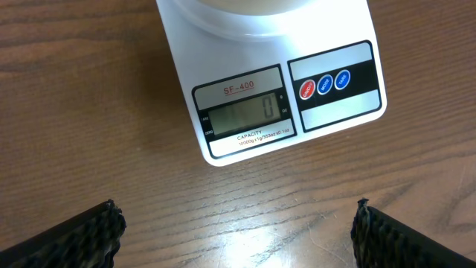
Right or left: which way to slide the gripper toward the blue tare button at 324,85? Right
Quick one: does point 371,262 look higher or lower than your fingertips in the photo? Lower
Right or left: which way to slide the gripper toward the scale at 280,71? Right
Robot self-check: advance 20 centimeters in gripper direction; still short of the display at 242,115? No
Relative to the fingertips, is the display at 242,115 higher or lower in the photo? Higher
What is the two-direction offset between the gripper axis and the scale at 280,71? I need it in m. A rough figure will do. 0.03 meters right and 0.04 meters up
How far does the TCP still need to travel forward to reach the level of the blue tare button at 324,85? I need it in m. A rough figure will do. Roughly 0.11 meters
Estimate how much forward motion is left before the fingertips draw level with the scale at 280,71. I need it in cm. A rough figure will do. Roughly 11 centimeters
